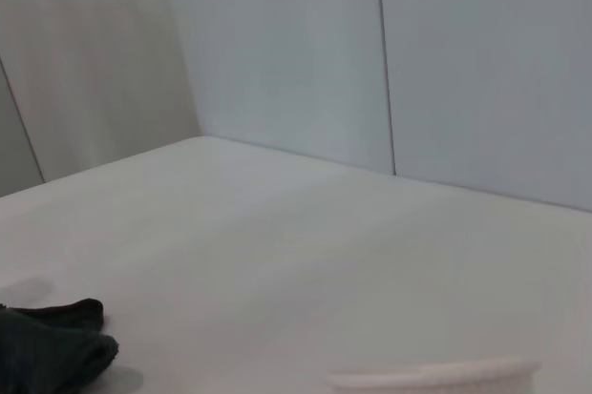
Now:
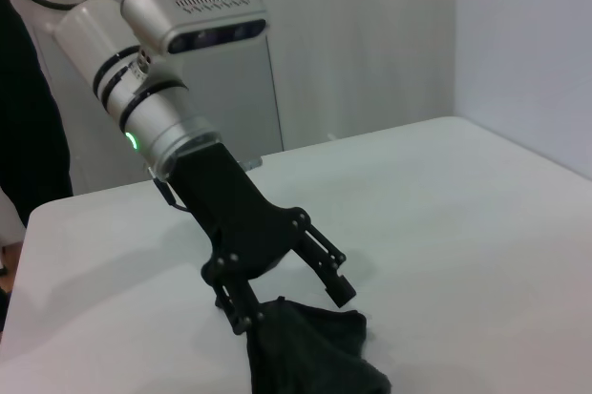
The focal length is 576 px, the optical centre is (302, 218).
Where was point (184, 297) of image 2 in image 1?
out of view
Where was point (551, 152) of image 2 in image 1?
[286, 144]
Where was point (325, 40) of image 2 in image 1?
[80, 105]
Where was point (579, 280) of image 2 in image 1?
[312, 230]
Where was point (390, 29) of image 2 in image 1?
[137, 78]
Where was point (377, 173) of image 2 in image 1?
[126, 191]
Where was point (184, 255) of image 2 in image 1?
out of view
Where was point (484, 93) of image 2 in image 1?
[222, 107]
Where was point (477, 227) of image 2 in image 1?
[223, 212]
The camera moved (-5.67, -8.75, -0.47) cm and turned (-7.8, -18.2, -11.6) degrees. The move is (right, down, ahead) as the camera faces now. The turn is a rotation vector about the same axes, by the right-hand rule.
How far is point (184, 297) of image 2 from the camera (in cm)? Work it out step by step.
Same point in image 1: out of view, so can't triangulate
Depth ≈ 50.9 cm
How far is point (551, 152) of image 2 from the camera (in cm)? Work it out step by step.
Same point in image 1: (286, 144)
Lens distortion: small
Corrected for the turn = (286, 144) rotated by (7.8, 18.2, 11.6) degrees = (500, 74)
Parallax in y = 74 - 152 = -78 px
Pixels from centre = 74 - 218 = -144 px
Depth = (focal length · move down - pixels from centre · move ahead) / parallax = (576 · (-8.75) - (-144) · (-0.47)) / (-78) = (-5040 - 67.68) / (-78) = -5107.68 / (-78) = 65.5 cm
